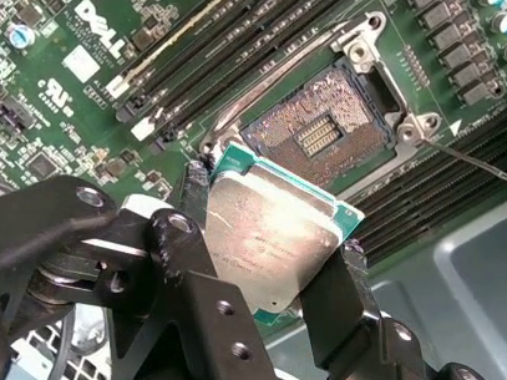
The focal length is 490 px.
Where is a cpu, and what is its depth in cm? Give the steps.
Pixel: (274, 246)
Opposite edges: (211, 179), (317, 272)
Span in pixels = sqrt((317 - 211)^2 + (272 - 179)^2) = 141 px
True span: about 4.3 cm
Depth = focal length * true span / span in pixels = 490 * 4.3 / 141 = 14.9 cm
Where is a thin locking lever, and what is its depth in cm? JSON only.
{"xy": [483, 167], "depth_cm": 24.9}
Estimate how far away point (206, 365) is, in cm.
7.6
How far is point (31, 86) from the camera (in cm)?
23.1
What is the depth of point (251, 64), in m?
0.222
